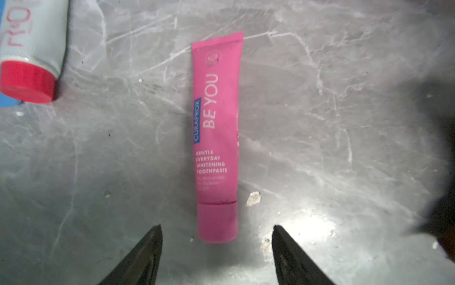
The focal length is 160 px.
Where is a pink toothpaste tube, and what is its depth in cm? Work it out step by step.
Pixel: (217, 54)
Opposite edges: (212, 242), (217, 38)
Size in the image = sqrt((217 - 212)^2 + (242 - 38)^2) = 204 px
True size ≈ 15.2 cm
Distance from the camera = focal length * true size / size in the image = 160 * 15.2 / 204 = 11.9 cm
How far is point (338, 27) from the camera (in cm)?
14.9
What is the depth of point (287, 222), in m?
0.128
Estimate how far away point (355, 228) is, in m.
0.127
